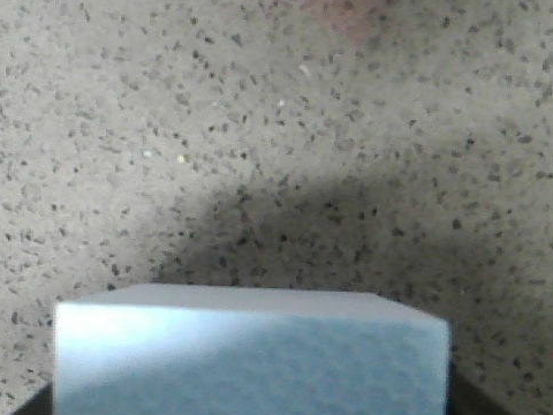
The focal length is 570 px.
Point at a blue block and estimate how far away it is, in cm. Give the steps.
Pixel: (213, 405)
Endpoints: (54, 404), (445, 404)
Apparent size = 445 - 54 = 391 px
Actual size: about 5.8 cm
Depth = focal length * actual size / apparent size = 570 * 5.8 / 391 = 8.5 cm
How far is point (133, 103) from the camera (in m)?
0.149
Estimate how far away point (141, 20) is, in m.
0.150
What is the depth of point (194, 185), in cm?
14.8
